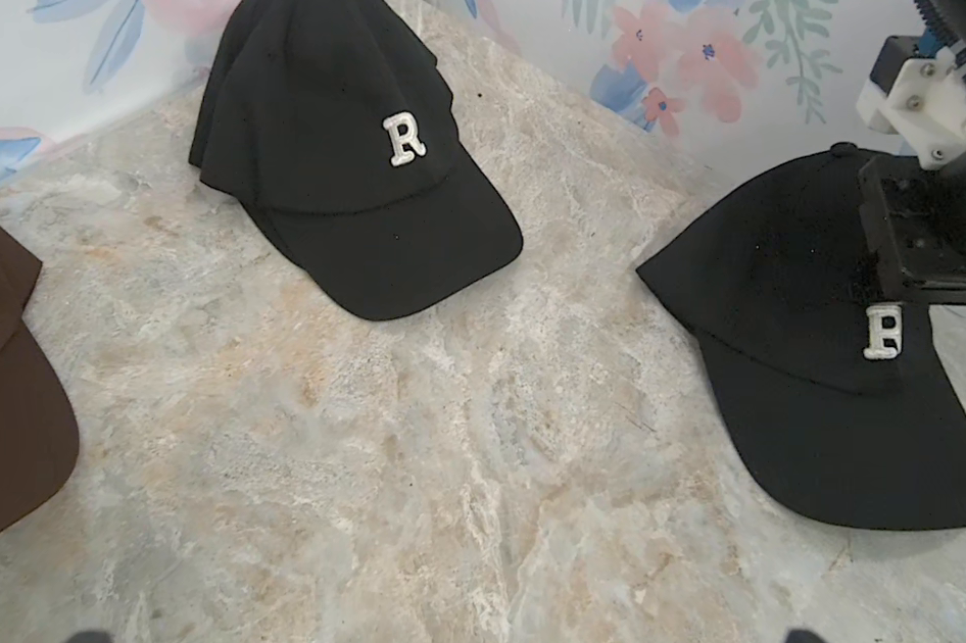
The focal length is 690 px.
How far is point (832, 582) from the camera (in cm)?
38.5
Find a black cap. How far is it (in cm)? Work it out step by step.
Position in the image: (329, 140)
Opposite edges: (228, 25), (480, 278)
Size in pixels = √((480 − 228)² + (278 − 25)²) = 357 px
True size ≈ 25.9 cm
Distance from the camera = focal length × true size / size in pixels = 690 × 25.9 / 357 = 50.1 cm
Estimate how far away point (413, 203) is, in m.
0.484
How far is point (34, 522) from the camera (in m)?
0.365
